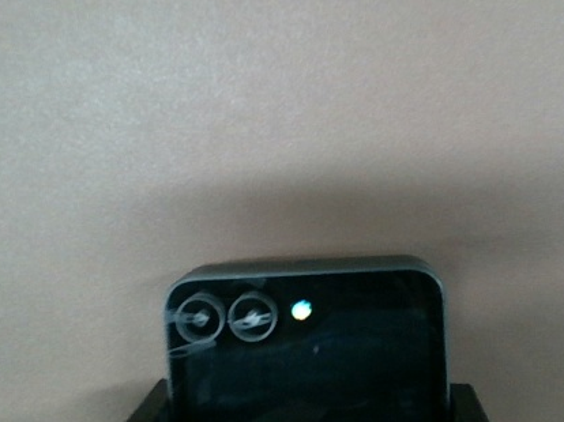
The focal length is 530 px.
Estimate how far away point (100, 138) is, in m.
0.151
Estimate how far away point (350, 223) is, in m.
0.160
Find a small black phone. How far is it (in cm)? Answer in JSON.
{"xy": [309, 365], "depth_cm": 13.4}
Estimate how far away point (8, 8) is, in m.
0.145
